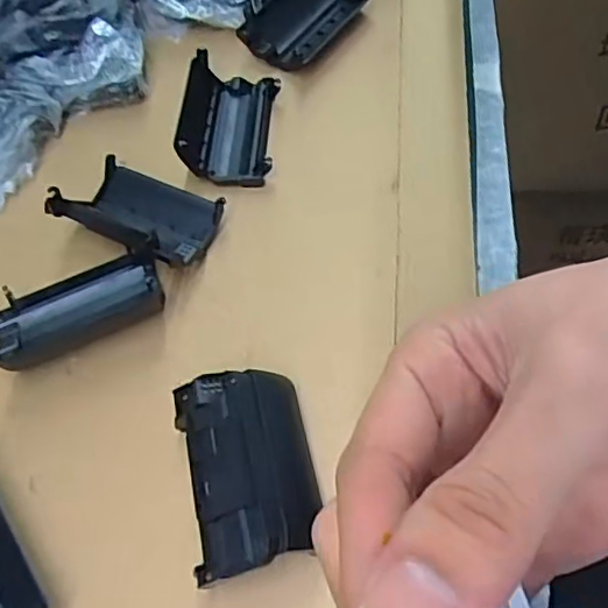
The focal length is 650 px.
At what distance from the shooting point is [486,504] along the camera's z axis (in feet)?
0.391

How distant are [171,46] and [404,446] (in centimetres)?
31.4

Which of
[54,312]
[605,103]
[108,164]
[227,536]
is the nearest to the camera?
[227,536]

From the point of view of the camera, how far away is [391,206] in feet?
1.026

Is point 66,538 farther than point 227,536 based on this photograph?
Yes

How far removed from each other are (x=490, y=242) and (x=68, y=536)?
0.219 meters

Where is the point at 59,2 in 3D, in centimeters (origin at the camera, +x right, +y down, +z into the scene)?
(-12.5, -15.4, 33.0)

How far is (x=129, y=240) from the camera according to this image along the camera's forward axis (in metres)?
0.291

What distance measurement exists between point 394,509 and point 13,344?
0.207 meters

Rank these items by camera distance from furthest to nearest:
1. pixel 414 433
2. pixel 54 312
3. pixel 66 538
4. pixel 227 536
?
1. pixel 54 312
2. pixel 66 538
3. pixel 227 536
4. pixel 414 433

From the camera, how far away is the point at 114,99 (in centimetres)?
35.6

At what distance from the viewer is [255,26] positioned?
1.181 feet

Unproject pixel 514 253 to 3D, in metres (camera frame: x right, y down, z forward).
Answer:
(0.099, -0.024, 0.302)

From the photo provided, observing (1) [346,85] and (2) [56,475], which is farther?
(1) [346,85]

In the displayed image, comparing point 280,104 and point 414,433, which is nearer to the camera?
point 414,433

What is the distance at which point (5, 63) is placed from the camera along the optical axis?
13.71 inches

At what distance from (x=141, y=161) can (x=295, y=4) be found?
0.131 meters

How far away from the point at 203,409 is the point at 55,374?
77mm

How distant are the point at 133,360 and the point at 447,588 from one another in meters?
0.196

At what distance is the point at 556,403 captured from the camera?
0.398 ft

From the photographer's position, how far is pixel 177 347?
0.283m

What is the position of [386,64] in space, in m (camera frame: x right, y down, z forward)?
(0.047, -0.138, 0.369)

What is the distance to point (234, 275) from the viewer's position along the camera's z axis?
0.988ft
